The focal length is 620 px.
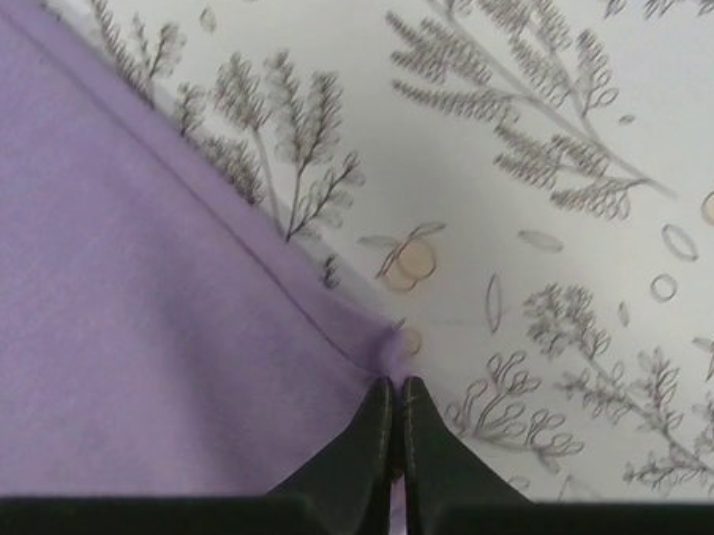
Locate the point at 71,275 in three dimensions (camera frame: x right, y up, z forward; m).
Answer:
(-0.065, -0.002, 0.147)

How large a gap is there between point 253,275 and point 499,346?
0.061 metres

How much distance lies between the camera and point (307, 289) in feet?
0.482

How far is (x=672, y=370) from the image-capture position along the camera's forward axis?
5.87 inches

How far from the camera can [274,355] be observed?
0.149m

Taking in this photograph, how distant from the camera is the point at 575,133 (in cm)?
14.0

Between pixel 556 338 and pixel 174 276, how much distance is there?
0.092m

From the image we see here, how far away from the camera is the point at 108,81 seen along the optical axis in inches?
5.54

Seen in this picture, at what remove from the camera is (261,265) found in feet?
0.480

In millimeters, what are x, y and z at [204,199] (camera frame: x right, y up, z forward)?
(-34, 15, 144)

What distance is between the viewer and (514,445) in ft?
0.505

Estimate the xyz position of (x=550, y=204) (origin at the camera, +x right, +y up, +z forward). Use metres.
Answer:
(0.045, 0.015, 0.143)

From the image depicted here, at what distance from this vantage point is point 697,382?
149 millimetres

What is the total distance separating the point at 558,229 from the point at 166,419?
104 millimetres

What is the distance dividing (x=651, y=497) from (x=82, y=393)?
147 millimetres

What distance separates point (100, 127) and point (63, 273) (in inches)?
1.35

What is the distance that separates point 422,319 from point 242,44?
0.073 meters

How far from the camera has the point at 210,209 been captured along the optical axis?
0.474ft
